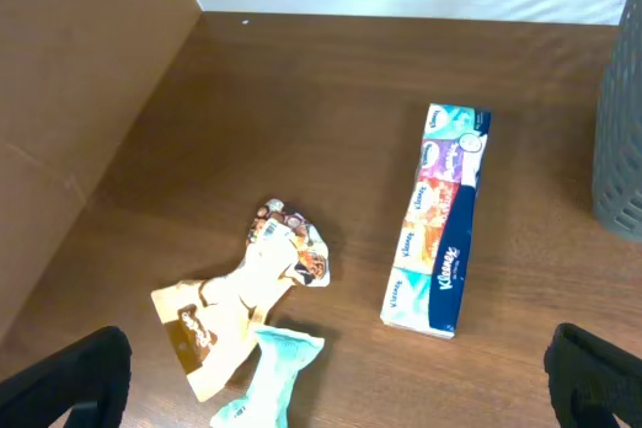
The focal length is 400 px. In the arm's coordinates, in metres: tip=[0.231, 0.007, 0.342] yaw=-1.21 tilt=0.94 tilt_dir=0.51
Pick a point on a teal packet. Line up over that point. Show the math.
Teal packet: at (292, 348)
Where the gripper would land: (419, 397)
Offset right in the picture ≈ -0.127 m
Offset up in the picture ≈ 0.045 m
Picture right, in the arm's axes = (cos(yaw), sin(yaw)) = (cos(-1.21), sin(-1.21)) = (0.353, -0.936)
Picture up, in the arm's axes = (-sin(yaw), cos(yaw)) = (0.936, 0.353)
Move = offset right · picture right + offset up · picture up = -0.127 · (0.353, -0.936) + 0.045 · (0.936, 0.353) = (-0.003, 0.135) m
New position = tip + move = (0.231, 0.007) + (-0.003, 0.135) = (0.228, 0.142) m
Length of the move = √((-0.003)² + 0.135²) = 0.135 m
Lined up before the move (within 0.02 m)? 0.135 ≥ 0.02, so no
